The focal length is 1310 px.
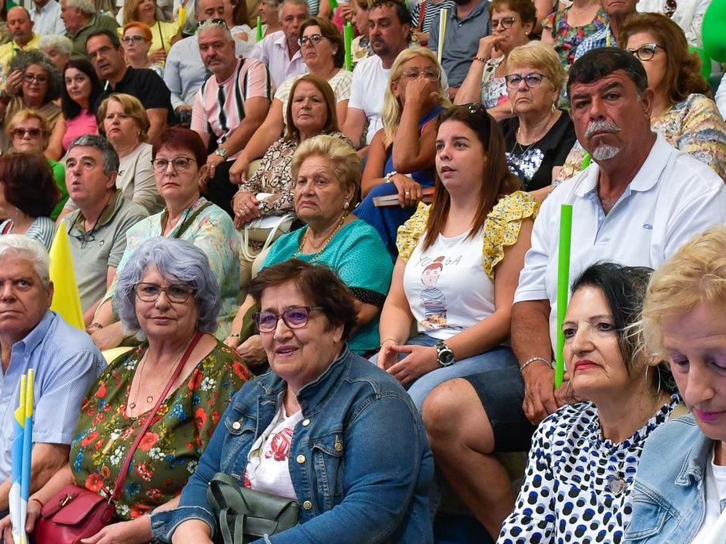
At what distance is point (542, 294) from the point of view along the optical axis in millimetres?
3202

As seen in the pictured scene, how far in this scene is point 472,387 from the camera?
9.90ft

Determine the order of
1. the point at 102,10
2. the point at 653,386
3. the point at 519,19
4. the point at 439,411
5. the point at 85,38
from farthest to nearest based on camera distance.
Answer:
1. the point at 102,10
2. the point at 85,38
3. the point at 519,19
4. the point at 439,411
5. the point at 653,386

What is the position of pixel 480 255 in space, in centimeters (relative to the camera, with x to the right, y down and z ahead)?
(31, -4, 345)

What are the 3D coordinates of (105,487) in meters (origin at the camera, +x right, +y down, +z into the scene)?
(-0.62, 0.52, 3.13)

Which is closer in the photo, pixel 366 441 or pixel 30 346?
pixel 366 441

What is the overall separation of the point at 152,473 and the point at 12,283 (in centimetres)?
76

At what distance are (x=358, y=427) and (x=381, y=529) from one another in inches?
8.3

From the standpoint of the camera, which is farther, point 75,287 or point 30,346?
point 75,287

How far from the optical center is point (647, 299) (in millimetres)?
1708

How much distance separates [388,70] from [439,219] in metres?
2.25

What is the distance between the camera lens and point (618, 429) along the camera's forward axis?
2242mm

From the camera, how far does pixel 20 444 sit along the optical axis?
10.1 ft

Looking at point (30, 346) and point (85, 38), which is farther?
point (85, 38)

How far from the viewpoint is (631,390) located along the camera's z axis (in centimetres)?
223

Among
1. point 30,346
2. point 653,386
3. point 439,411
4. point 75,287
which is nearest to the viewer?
point 653,386

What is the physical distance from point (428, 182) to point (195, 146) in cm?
84

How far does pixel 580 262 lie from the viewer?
316cm

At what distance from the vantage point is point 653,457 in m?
1.82

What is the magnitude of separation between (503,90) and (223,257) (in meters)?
1.46

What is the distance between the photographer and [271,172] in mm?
5023

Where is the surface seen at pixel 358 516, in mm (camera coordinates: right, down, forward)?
(-9, 471, 2493)

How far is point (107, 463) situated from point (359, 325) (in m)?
0.89
